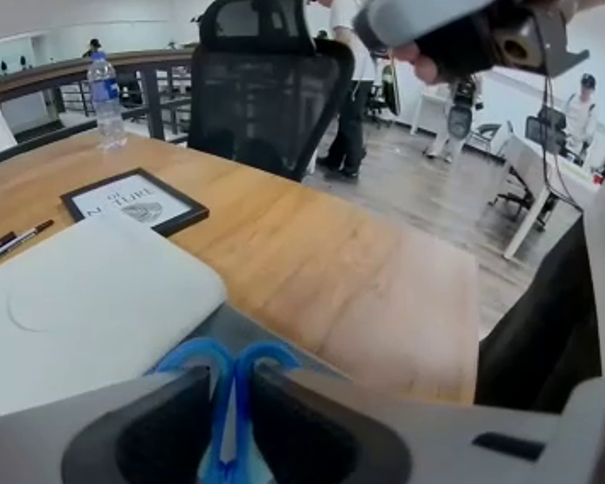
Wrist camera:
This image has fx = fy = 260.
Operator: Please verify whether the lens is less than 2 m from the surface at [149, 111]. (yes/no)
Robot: yes
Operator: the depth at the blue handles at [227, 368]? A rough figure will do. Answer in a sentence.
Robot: It's roughly 0.10 m from the lens.
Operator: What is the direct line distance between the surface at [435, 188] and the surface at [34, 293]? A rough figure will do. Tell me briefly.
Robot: Roughly 2.98 m.
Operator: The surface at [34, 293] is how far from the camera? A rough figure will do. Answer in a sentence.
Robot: It's 0.10 m away.
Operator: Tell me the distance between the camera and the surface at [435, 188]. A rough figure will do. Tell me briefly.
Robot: Estimated at 2.59 m.
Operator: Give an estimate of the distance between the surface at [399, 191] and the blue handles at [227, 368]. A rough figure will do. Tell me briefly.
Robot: Roughly 2.49 m in a straight line.
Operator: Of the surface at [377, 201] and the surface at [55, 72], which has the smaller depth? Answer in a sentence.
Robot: It looks like the surface at [55, 72] is nearer.
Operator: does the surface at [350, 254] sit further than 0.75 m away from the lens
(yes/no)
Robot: no
